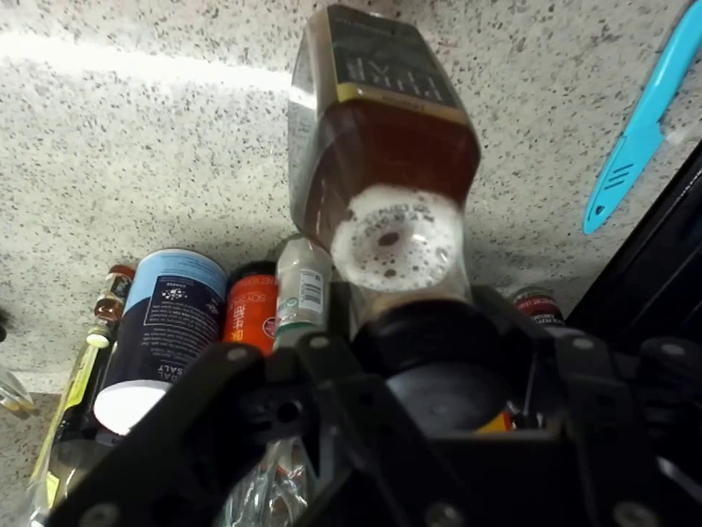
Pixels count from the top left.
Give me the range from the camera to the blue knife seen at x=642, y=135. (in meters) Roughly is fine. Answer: 0.39
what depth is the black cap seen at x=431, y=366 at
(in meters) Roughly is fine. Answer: 0.13
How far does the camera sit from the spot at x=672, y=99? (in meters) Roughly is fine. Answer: 0.37
